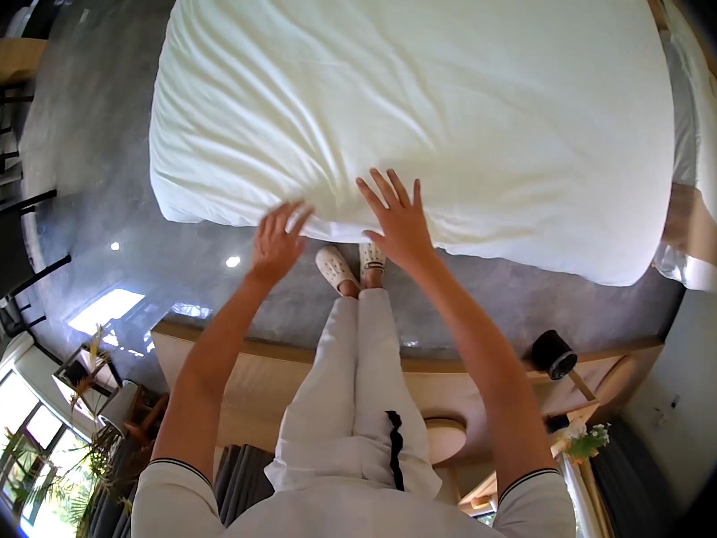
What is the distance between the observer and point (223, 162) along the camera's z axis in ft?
1.638

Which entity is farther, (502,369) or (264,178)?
(264,178)

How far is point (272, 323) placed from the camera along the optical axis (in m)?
1.298

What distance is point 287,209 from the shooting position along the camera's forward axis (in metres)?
0.501

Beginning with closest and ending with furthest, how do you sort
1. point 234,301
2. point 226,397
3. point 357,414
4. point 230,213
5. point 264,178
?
point 234,301 → point 264,178 → point 230,213 → point 357,414 → point 226,397

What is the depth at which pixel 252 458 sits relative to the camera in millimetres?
1471

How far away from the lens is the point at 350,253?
1185 millimetres

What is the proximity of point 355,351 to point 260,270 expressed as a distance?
0.492m

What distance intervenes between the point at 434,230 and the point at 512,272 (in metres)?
0.948

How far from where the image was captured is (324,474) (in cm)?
44.3

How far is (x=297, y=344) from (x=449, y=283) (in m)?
1.147

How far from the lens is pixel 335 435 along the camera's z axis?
1.848ft

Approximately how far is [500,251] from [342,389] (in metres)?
0.541

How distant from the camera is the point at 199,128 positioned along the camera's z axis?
1.587 ft

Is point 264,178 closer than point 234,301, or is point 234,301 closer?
point 234,301

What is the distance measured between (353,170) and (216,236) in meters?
0.912

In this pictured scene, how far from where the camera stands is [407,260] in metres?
0.450

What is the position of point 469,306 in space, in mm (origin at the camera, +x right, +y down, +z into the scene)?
(172, 58, 399)

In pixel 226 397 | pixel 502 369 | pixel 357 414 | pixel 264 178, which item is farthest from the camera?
pixel 226 397

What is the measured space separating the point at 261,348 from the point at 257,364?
0.334 feet

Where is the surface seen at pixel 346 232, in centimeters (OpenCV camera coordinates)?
(-2.8, -8.4, 62.9)

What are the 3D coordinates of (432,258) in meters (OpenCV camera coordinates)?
(0.121, -0.017, 0.440)

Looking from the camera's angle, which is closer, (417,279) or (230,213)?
(417,279)
